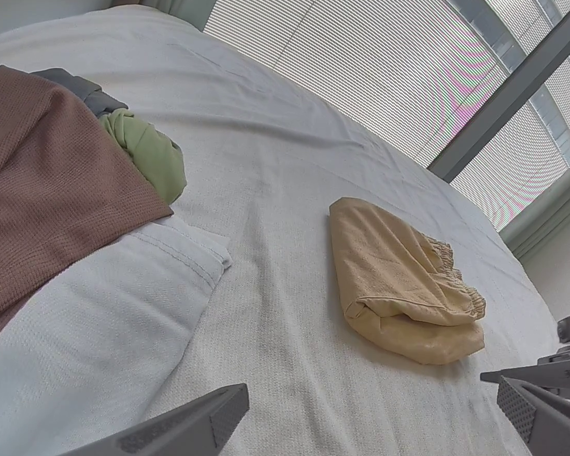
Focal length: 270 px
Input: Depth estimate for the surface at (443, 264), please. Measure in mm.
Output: 380 millimeters
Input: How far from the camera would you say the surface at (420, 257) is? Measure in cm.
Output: 36.4 centimeters
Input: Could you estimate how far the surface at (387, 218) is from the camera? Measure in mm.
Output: 391 millimeters
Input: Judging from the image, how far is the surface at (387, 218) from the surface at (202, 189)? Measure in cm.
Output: 26.3 centimeters
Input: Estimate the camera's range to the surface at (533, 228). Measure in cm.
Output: 131.3 centimeters
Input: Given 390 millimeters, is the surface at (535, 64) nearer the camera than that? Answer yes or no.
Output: no
